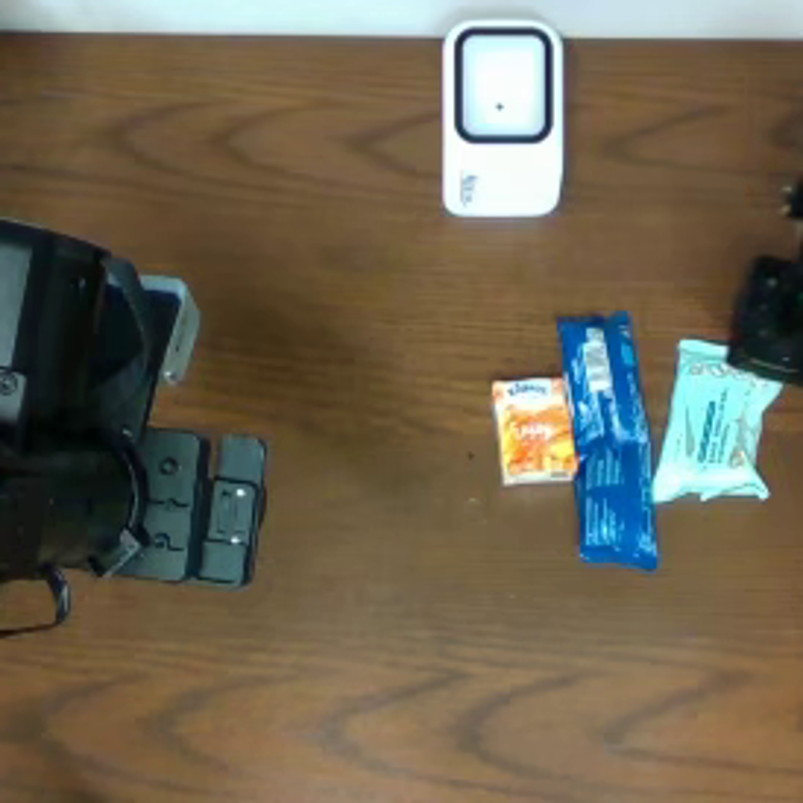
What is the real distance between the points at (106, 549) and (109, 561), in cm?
0.9
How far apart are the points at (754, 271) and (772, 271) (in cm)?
1.2
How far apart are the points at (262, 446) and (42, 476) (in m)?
0.15
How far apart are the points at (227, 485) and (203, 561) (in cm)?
3.5
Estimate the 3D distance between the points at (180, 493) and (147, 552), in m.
0.03
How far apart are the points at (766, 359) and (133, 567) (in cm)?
42.6
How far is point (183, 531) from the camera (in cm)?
56.2
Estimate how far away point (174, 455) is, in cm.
56.2
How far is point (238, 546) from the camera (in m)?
0.58
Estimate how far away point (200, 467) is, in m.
0.56
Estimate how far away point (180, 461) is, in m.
0.56
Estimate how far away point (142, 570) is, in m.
0.57
